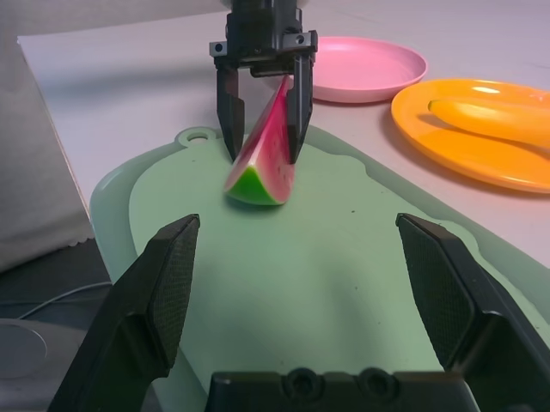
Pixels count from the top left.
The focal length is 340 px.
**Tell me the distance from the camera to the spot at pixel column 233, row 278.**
The spot at pixel column 233, row 278 sits 19.0 cm from the camera.

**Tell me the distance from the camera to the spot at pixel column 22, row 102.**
The spot at pixel column 22, row 102 sits 91.7 cm from the camera.

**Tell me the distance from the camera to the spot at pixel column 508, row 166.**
The spot at pixel column 508, row 166 sits 26.8 cm from the camera.

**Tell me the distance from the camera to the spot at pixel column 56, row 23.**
The spot at pixel column 56, row 23 sits 87.7 cm from the camera.

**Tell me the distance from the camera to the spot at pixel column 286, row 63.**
The spot at pixel column 286, row 63 sits 26.9 cm from the camera.

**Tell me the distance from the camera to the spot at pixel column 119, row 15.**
The spot at pixel column 119, row 15 sits 94.8 cm from the camera.

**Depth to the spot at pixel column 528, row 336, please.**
From the viewpoint of this photo, the spot at pixel column 528, row 336 is 7.0 cm away.

